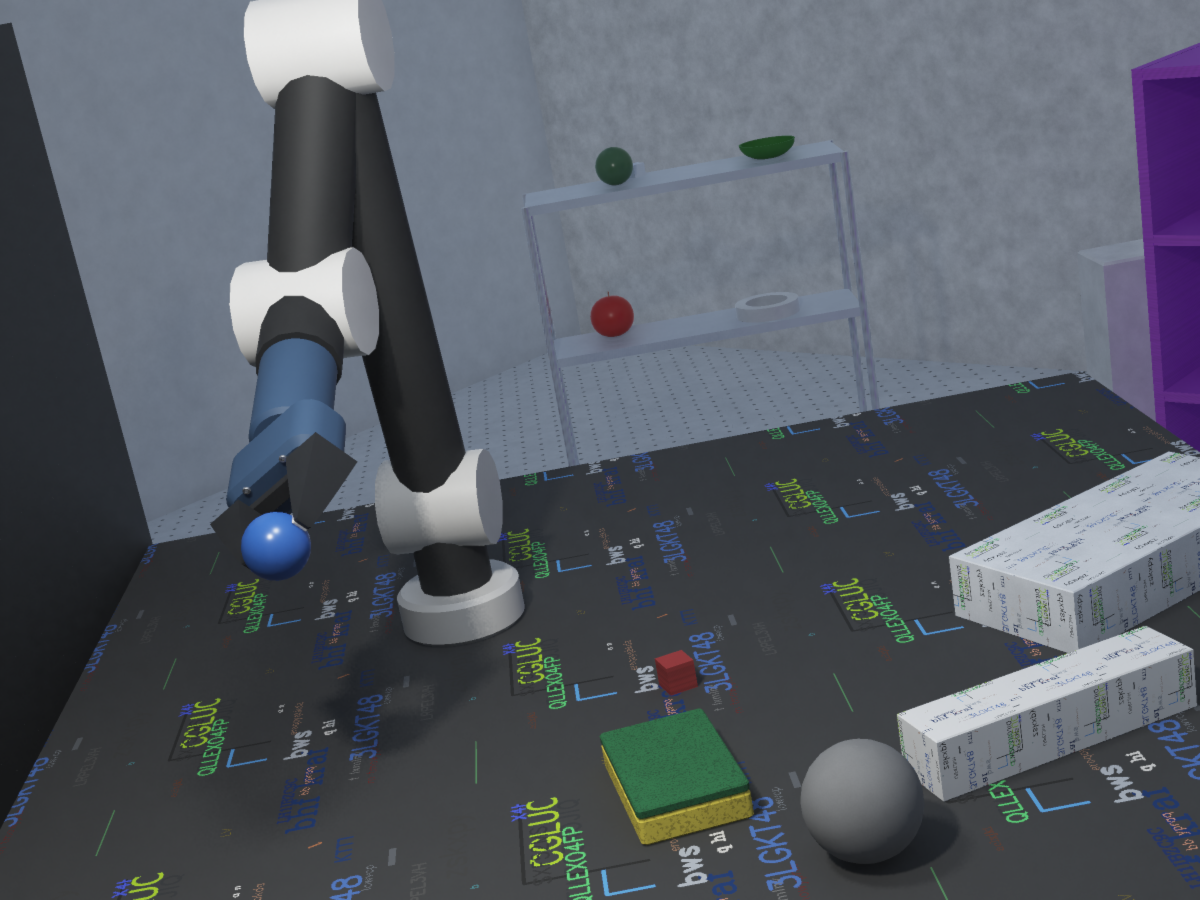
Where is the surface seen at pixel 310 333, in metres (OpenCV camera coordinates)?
(-0.190, -0.076, 1.084)

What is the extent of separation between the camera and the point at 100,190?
414.5cm

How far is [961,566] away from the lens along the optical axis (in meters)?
1.16

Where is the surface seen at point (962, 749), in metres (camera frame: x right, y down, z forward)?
(0.207, 0.171, 0.945)

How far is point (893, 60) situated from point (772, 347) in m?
0.96

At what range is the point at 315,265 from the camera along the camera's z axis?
3.685 ft

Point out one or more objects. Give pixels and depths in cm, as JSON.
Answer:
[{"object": "ball", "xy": [862, 801], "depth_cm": 87.0}, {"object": "box", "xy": [1047, 711], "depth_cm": 96.2}]

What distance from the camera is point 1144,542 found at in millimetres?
1129

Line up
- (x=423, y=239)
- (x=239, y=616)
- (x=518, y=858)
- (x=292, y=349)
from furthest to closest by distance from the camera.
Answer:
(x=423, y=239) > (x=239, y=616) > (x=292, y=349) > (x=518, y=858)

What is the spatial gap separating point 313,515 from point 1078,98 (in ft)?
11.13

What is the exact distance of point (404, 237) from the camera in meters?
1.19

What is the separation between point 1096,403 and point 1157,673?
620mm

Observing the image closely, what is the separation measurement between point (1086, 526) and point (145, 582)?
2.801 feet

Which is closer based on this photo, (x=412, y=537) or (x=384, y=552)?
(x=412, y=537)

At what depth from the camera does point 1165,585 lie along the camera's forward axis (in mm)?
1128

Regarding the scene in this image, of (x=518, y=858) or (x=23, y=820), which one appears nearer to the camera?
(x=518, y=858)

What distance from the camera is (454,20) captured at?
4917mm

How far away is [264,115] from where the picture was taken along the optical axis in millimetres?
4472
